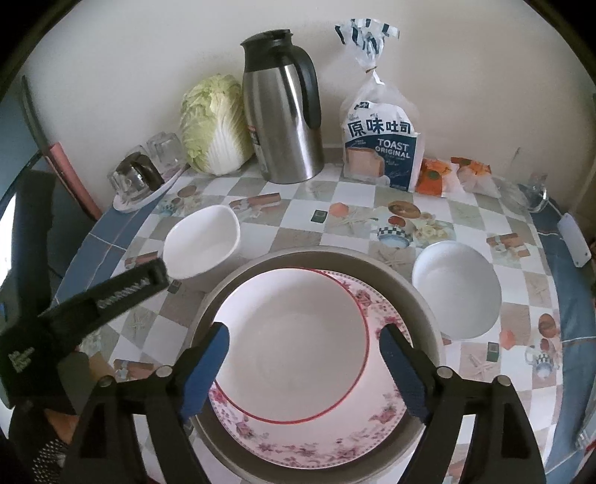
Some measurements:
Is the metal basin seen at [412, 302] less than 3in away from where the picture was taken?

No.

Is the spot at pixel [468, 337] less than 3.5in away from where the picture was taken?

No.

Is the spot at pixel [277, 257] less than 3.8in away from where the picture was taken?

No.

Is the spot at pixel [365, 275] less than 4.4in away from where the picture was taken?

No.

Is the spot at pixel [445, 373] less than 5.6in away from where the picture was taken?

Yes.

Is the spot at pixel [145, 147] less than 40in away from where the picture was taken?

Yes.

